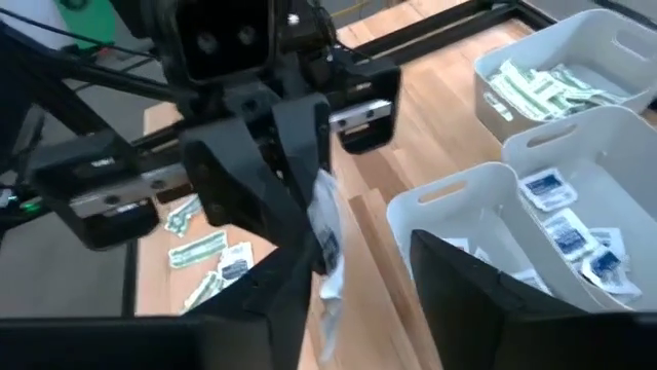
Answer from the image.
- does the gripper need to shift right to line up with the small white packet near x=546, y=189
Return a boolean.
- true
- how far ahead along the gripper direction is the small white packet near x=546, y=189
Answer in inches. Reply in plain English.
- Still 10.7 in.
